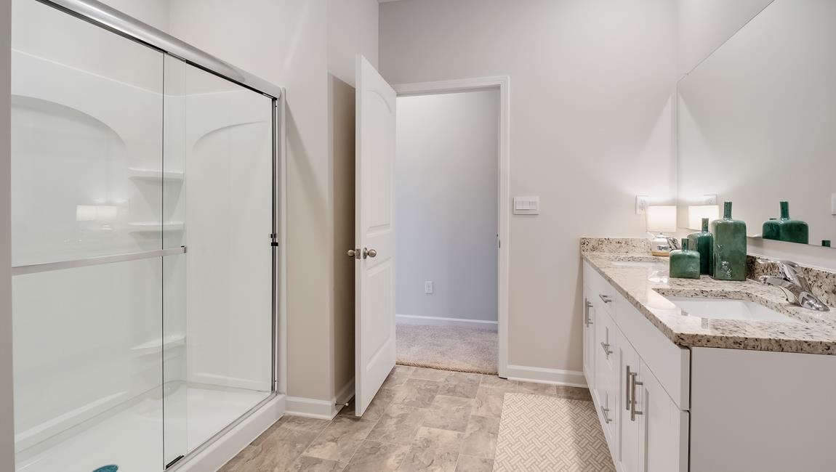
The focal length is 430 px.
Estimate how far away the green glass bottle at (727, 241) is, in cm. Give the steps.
Edges: (729, 201), (729, 280)
Actual span ≈ 31.3 cm
Apparent span = 280 - 201 = 79 px
Distance from the camera = focal length × actual span / apparent span = 430 × 31.3 / 79 = 170.4 cm
